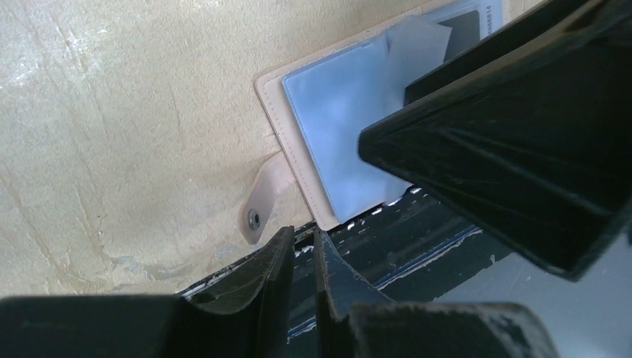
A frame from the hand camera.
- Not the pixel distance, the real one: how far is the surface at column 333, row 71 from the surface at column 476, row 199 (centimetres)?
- 10.2 centimeters
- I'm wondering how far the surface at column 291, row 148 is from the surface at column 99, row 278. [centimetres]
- 13.0 centimeters
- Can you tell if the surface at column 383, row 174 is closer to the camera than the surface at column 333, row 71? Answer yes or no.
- No
